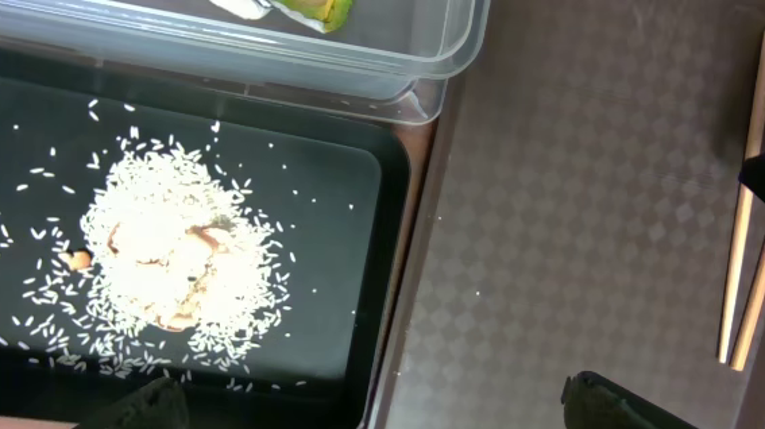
Along the gripper's pointing direction, how far is the fingertip plane from the black tray at pixel <10, 88>? Spell it out.
Nineteen centimetres.

The gripper needs to line up with the black tray at pixel <10, 88>; what side-to-side move does that take? Spell it out.
Left by twenty centimetres.

End effector frame, image vertical: up or down toward the black tray at pixel <10, 88>?
Up.

